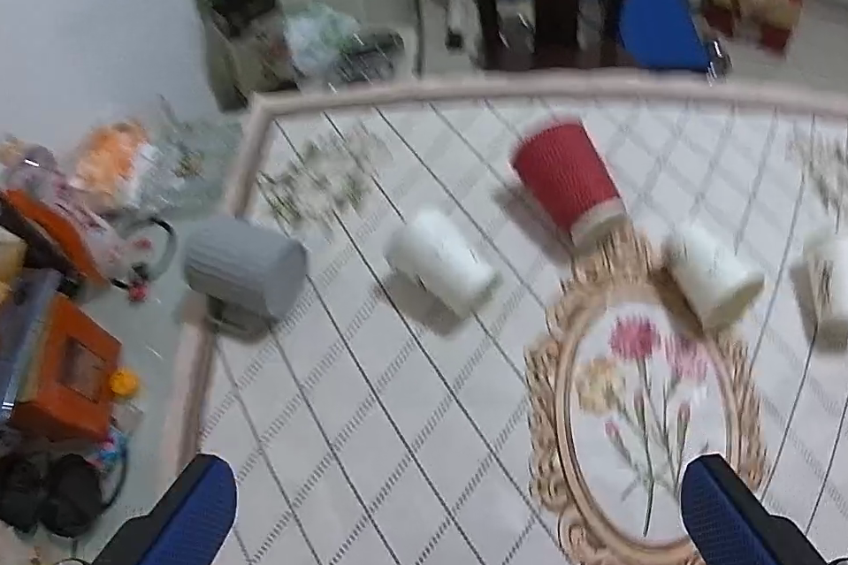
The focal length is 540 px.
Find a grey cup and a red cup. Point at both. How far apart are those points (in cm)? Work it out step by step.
Grey cup: pixel (252, 271), depth: about 45.8 cm
Red cup: pixel (561, 168), depth: about 49.8 cm
Difference across the image: about 29.8 cm
Depth difference = 49.8 - 45.8 = 4.0 cm
Total distance = sqrt(difference across the image^2 + depth difference^2) = sqrt(29.8^2 + 4.0^2) = 30.1 cm
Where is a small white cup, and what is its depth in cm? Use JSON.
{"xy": [836, 263], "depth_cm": 43.6}
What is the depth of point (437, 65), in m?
1.803
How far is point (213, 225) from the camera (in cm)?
47.8
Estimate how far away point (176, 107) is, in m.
0.899
